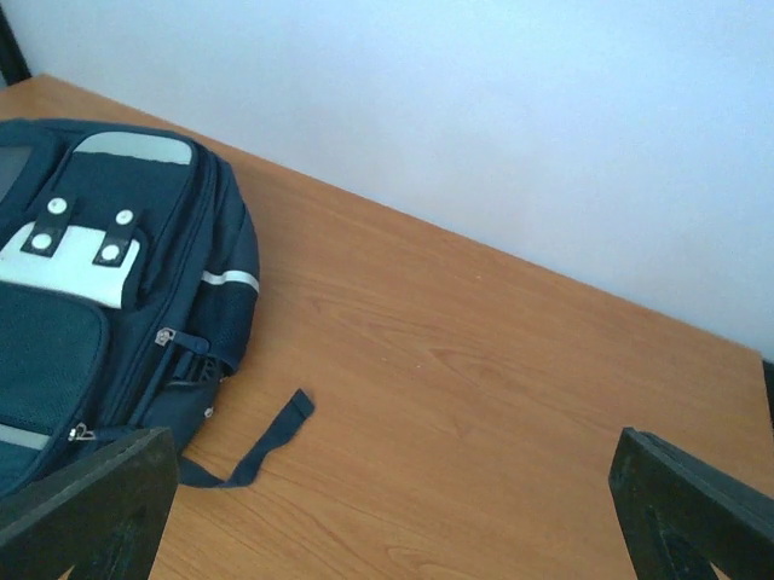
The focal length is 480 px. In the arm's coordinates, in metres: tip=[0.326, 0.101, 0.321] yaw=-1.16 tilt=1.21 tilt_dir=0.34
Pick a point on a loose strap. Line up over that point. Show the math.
Loose strap: pixel (260, 441)
Where the gripper would land: below the picture
Offset right in the picture ≈ -0.065 m
Offset up in the picture ≈ 0.139 m
Picture right, in the arm's axes = (cos(yaw), sin(yaw)) = (cos(-1.16), sin(-1.16)) = (0.399, -0.917)
Picture up, in the arm's axes = (-sin(yaw), cos(yaw)) = (0.917, 0.399)
Move = offset right × picture right + offset up × picture up = -0.065 × (0.399, -0.917) + 0.139 × (0.917, 0.399) = (0.102, 0.115) m
New position = tip + move = (0.326, 0.101) + (0.102, 0.115) = (0.428, 0.216) m
Length of the move = √(0.102² + 0.115²) = 0.154 m
Lined up before moving (within 0.02 m)? 0.154 ≥ 0.02, so no
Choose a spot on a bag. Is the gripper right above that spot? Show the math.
Bag: pixel (97, 302)
Where the gripper would land: below the picture
Offset right in the picture ≈ -0.199 m
Offset up in the picture ≈ 0.200 m
Picture right, in the arm's axes = (cos(yaw), sin(yaw)) = (cos(-1.16), sin(-1.16)) = (0.399, -0.917)
Picture up, in the arm's axes = (-sin(yaw), cos(yaw)) = (0.917, 0.399)
Move = offset right × picture right + offset up × picture up = -0.199 × (0.399, -0.917) + 0.200 × (0.917, 0.399) = (0.104, 0.262) m
New position = tip + move = (0.326, 0.101) + (0.104, 0.262) = (0.430, 0.363) m
Length of the move = √(0.104² + 0.262²) = 0.282 m
Lined up (within 0.02 m)? 0.282 ≥ 0.02, so no
